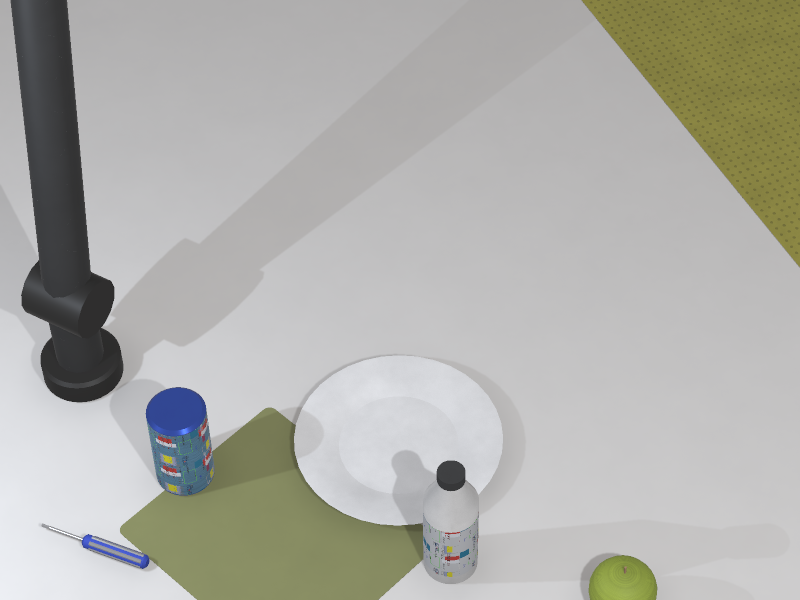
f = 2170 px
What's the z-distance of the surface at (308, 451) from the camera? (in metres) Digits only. 2.45
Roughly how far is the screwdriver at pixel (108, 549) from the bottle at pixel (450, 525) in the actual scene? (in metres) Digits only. 0.39
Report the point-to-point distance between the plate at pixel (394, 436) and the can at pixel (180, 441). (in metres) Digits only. 0.26
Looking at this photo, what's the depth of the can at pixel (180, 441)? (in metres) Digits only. 2.35
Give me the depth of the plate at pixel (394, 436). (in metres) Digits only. 2.48
